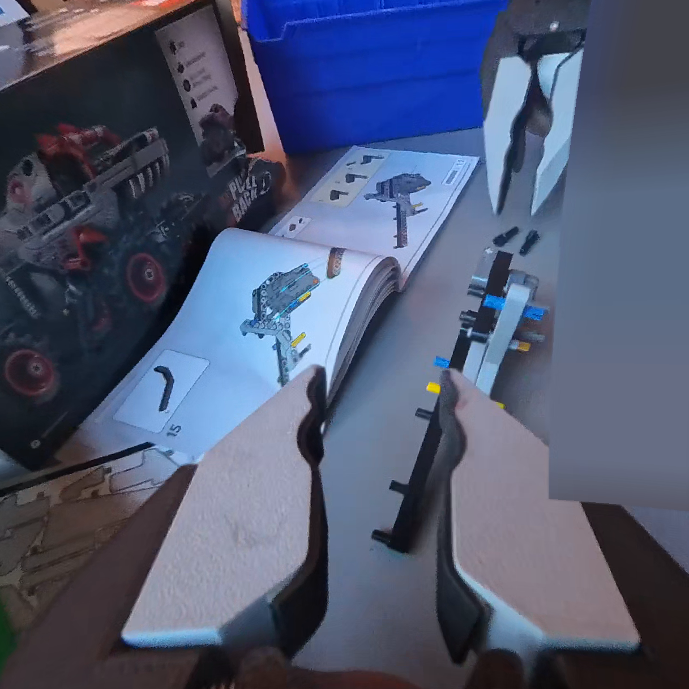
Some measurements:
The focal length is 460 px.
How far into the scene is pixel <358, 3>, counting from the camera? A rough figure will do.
58cm.
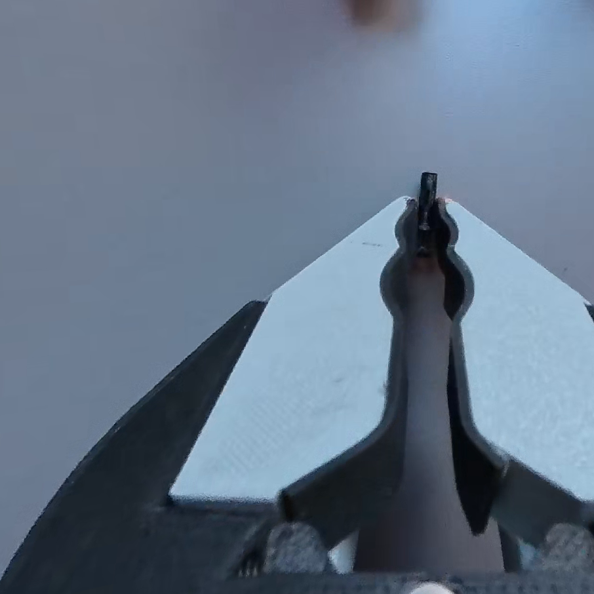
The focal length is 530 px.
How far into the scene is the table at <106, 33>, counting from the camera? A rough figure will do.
18cm.
